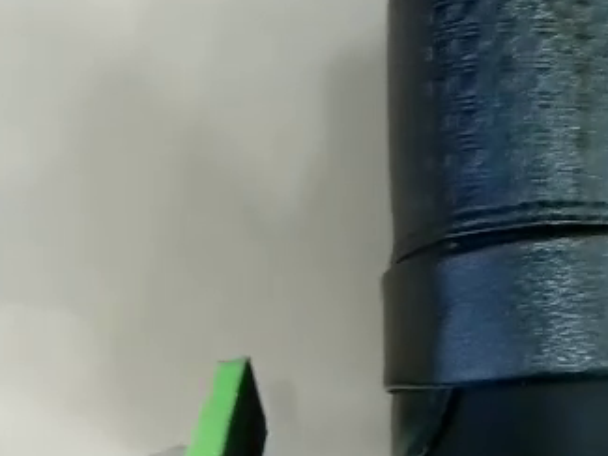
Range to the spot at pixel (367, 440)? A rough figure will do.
The spot at pixel (367, 440) sits about 219 mm away.
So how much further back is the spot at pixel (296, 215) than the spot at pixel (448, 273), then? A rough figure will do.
81 mm.
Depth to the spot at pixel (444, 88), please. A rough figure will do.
Its depth is about 107 mm.
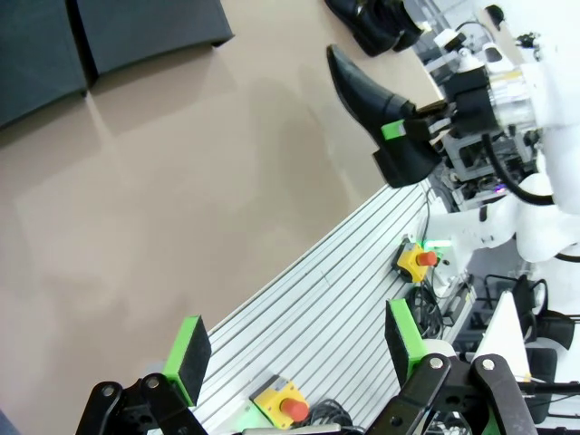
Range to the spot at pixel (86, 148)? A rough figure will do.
The spot at pixel (86, 148) sits about 356 mm away.
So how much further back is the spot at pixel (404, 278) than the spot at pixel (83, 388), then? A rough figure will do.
533 mm.
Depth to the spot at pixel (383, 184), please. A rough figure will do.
Its depth is about 654 mm.
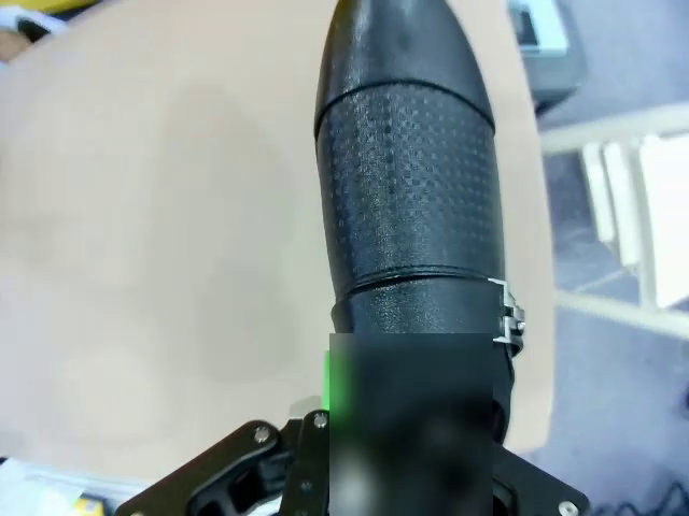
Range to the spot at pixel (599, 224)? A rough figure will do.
The spot at pixel (599, 224) sits about 1003 mm away.
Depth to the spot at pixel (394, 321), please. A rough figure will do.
Its depth is about 110 mm.
